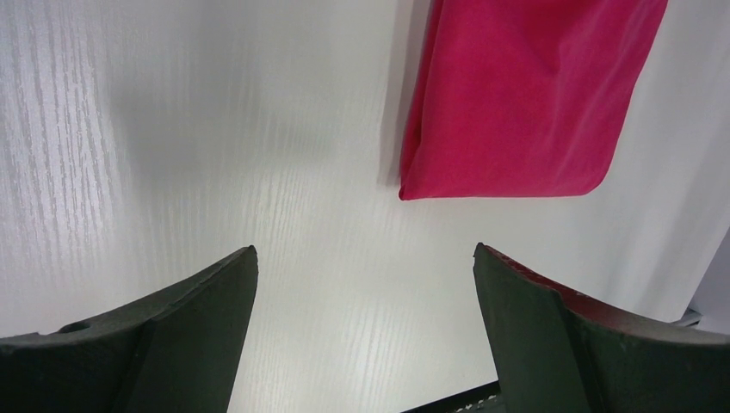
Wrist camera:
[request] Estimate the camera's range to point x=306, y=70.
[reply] Roughly 18.4 cm.
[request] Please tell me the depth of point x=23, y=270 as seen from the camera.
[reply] Roughly 15.9 cm.
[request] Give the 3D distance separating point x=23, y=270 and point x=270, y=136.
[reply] Roughly 12.1 cm.
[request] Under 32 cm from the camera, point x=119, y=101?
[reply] Yes.
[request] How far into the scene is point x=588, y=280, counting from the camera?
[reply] Roughly 40.2 cm.
